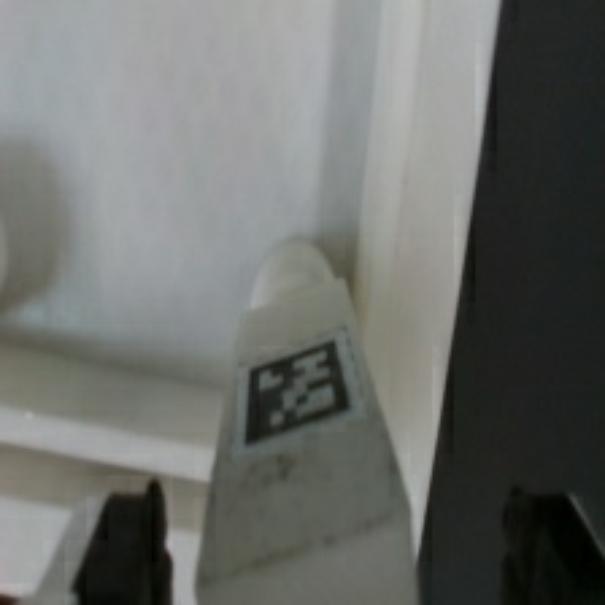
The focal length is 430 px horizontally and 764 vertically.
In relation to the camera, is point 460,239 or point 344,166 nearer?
point 460,239

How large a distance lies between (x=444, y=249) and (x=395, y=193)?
1.8 centimetres

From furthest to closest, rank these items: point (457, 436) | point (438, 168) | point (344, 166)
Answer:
point (457, 436), point (344, 166), point (438, 168)

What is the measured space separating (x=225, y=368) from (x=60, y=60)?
0.08 m

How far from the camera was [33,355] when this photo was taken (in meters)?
0.15

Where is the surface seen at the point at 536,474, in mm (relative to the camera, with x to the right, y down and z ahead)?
(93, 40, 173)

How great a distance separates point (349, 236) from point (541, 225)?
71 millimetres

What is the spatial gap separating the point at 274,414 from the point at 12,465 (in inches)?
3.88

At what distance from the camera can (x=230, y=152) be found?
143 mm

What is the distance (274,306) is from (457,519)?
4.08 inches

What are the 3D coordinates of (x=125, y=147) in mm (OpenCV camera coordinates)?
(-59, -28, 140)

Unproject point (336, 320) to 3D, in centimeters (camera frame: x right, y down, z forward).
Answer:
(0.7, 0.3, 10.3)

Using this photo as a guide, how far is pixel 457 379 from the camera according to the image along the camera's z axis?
0.538ft

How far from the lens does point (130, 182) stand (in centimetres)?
14.2

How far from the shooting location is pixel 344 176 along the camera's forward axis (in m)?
0.15

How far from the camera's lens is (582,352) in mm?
166

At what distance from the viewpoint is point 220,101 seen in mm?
140

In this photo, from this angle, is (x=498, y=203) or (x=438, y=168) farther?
(x=498, y=203)

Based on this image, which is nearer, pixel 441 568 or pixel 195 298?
pixel 195 298

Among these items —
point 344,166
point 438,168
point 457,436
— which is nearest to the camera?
point 438,168

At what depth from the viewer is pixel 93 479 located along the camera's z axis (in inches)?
5.30

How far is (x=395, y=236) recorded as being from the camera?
0.12 metres

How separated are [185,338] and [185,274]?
1.3cm
